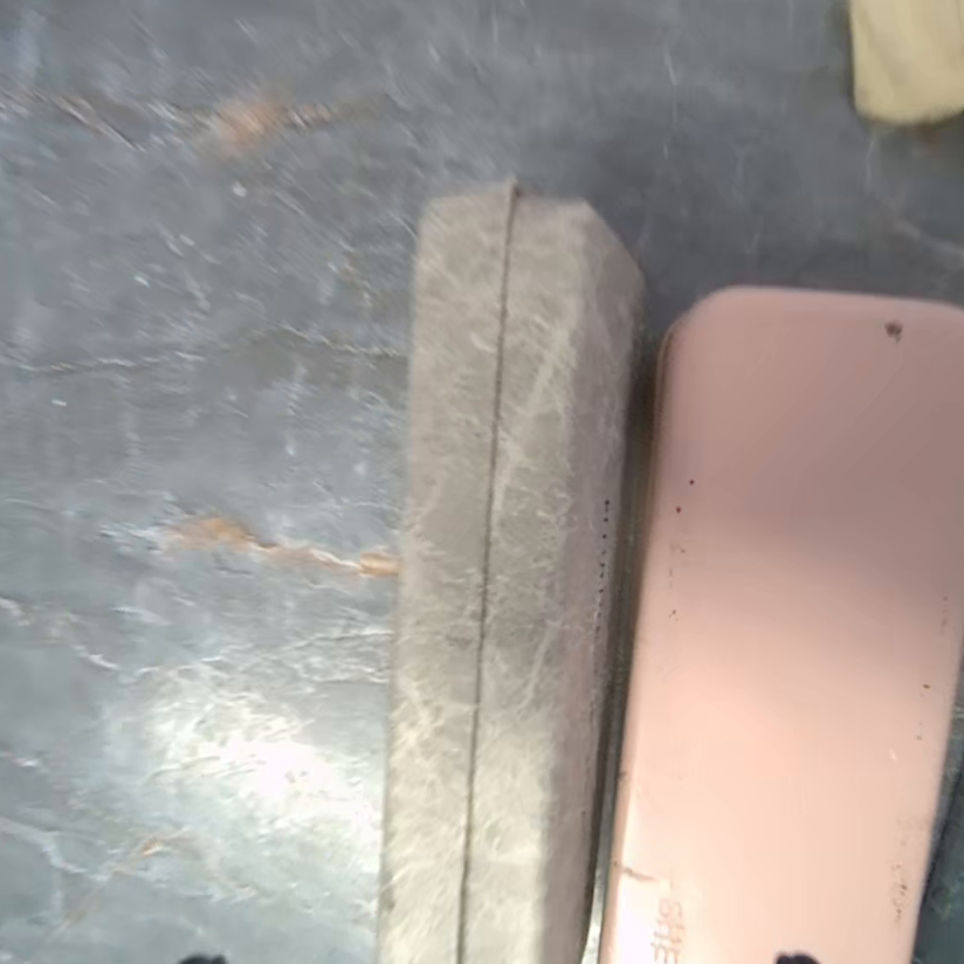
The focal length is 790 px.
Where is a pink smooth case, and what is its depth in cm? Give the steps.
Location: (828, 417)
Edges: (632, 665), (952, 698)
Size in the image = sqrt((952 - 632)^2 + (698 - 665)^2) = 322 px
Real size ≈ 6.6 cm
Distance = focal length * real size / size in the image = 790 * 6.6 / 322 = 16.2 cm
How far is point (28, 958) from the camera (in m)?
0.234
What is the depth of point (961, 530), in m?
0.161
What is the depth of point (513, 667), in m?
0.140
